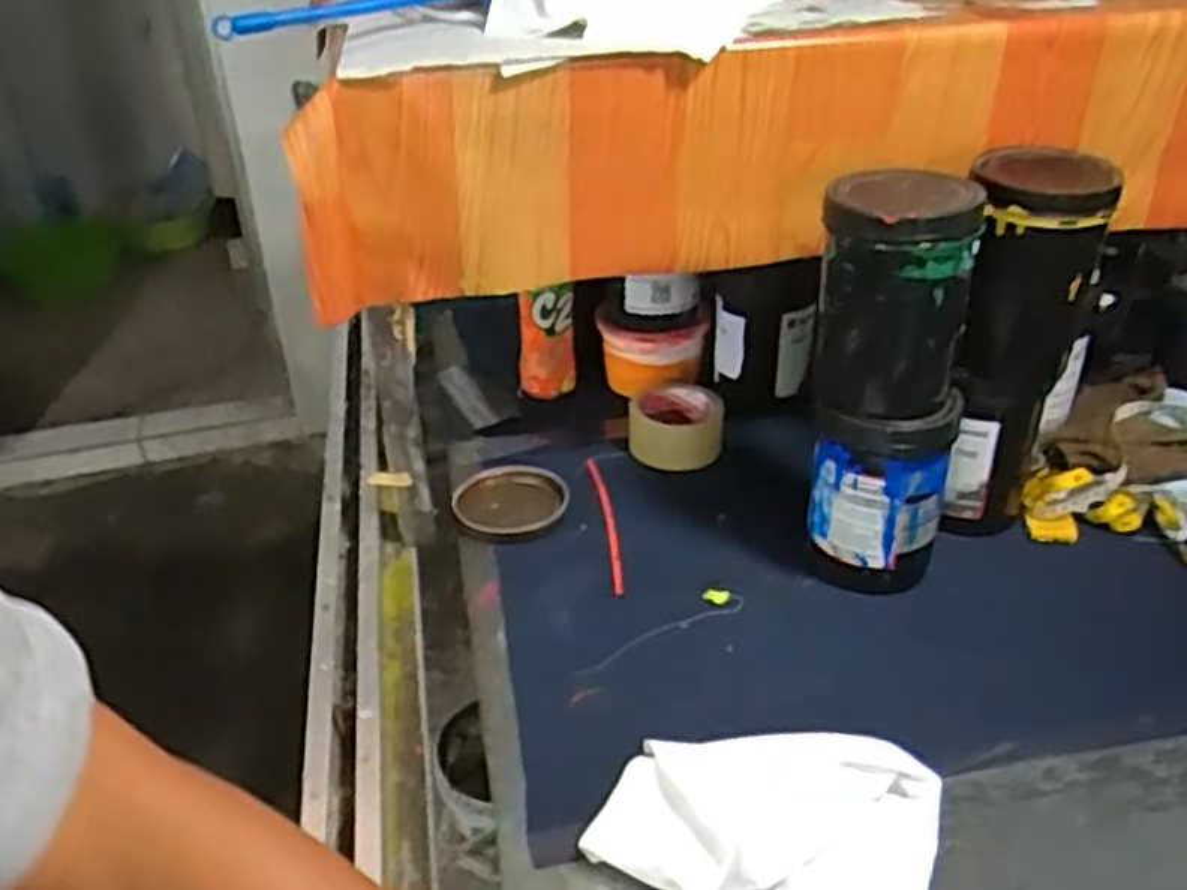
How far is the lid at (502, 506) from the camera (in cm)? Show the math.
Endpoints: (450, 510), (569, 493)
Real size ≈ 11.6 cm
Size in pixels = √((569 - 450)² + (510 - 493)²) = 120 px
Focal length ≈ 1010 px
Distance from the camera = focal length · real size / size in pixels = 1010 · 11.6 / 120 = 97.6 cm
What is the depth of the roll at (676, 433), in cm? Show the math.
Endpoints: (627, 428), (724, 428)
Real size ≈ 10.3 cm
Size in pixels = 724 - 627 = 97 px
Distance from the camera = focal length · real size / size in pixels = 1010 · 10.3 / 97 = 107.2 cm
